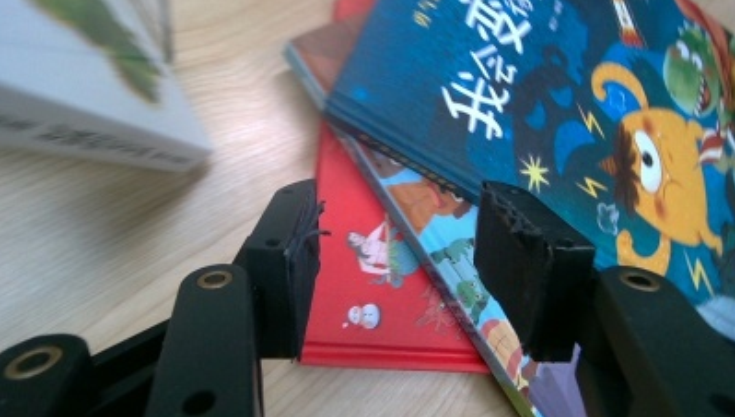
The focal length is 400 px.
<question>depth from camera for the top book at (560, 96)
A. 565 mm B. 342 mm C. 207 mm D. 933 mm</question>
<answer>C.</answer>
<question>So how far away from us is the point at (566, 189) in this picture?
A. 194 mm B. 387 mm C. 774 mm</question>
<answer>A.</answer>
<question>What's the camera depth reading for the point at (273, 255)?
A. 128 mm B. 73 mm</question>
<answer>B.</answer>
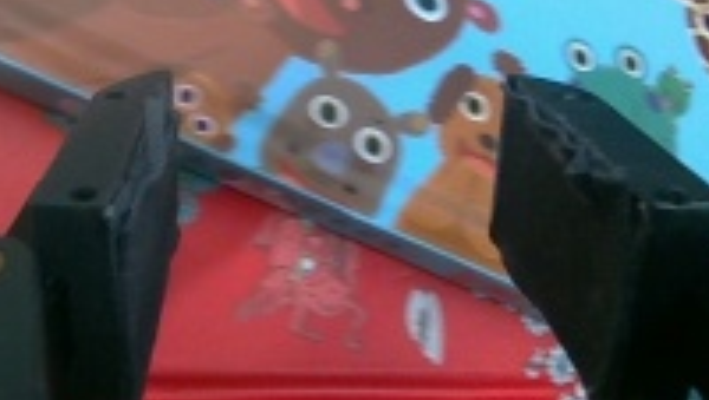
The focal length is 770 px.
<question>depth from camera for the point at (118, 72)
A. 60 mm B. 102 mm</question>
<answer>B.</answer>
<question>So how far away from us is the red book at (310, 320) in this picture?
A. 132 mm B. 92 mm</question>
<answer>A.</answer>
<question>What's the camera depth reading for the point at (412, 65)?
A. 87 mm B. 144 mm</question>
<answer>B.</answer>
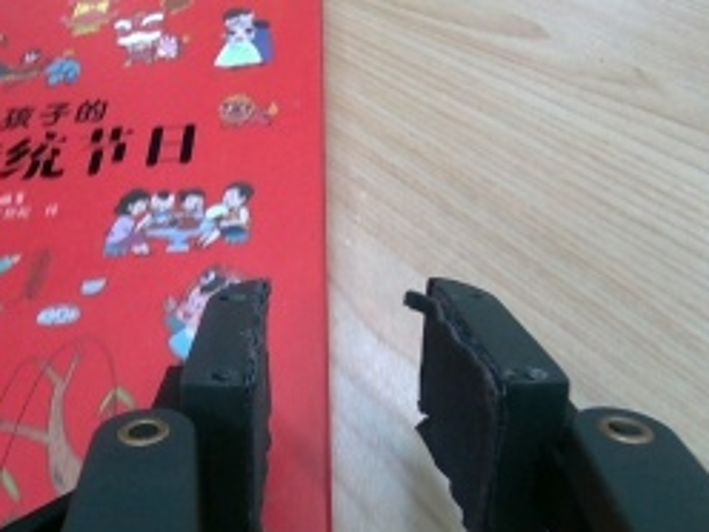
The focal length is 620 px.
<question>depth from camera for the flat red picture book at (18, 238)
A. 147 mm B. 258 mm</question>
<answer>A.</answer>
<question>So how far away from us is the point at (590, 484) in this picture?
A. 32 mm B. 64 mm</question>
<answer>B.</answer>
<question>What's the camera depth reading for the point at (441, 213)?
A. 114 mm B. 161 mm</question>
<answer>B.</answer>
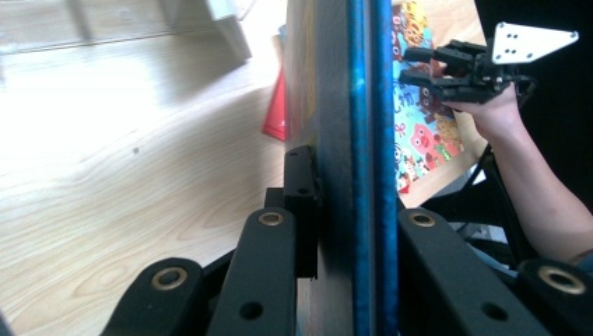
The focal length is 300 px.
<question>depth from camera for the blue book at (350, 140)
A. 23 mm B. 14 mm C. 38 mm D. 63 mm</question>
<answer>D.</answer>
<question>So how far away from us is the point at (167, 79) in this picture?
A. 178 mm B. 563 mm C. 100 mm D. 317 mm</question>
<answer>D.</answer>
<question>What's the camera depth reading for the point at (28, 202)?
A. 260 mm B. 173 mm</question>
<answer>A.</answer>
